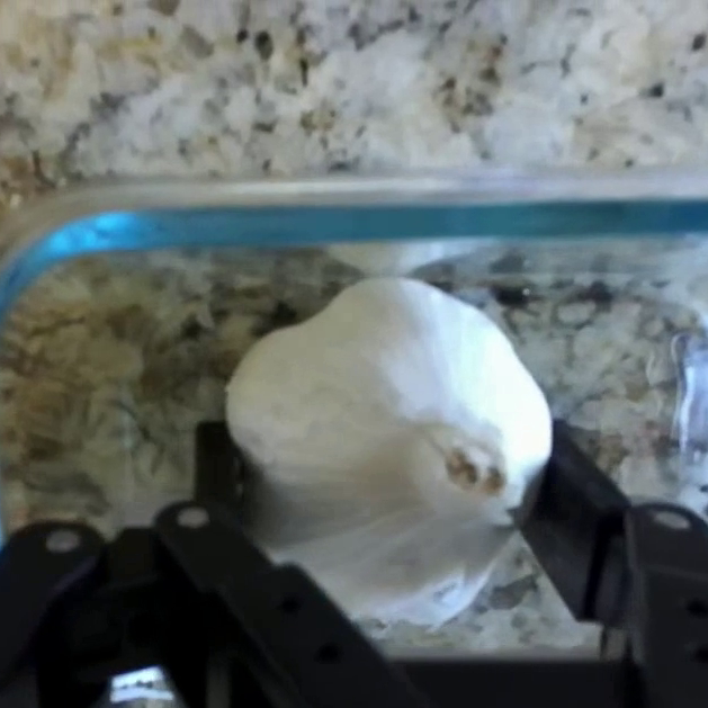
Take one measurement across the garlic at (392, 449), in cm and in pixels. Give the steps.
Real span ~ 5.6 cm
Edges: (239, 365), (511, 515)
Apparent span = sqrt((511 - 239)**2 + (515 - 365)**2) = 311 px
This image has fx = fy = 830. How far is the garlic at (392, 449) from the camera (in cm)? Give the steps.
Distance = focal length * real span / apparent span = 830 * 5.6 / 311 = 14.9 cm
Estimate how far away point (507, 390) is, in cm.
14.8
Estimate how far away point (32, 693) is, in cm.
9.3
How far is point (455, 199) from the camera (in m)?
0.162
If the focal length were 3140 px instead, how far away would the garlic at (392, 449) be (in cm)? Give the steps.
Distance = focal length * real span / apparent span = 3140 * 5.6 / 311 = 56.5 cm
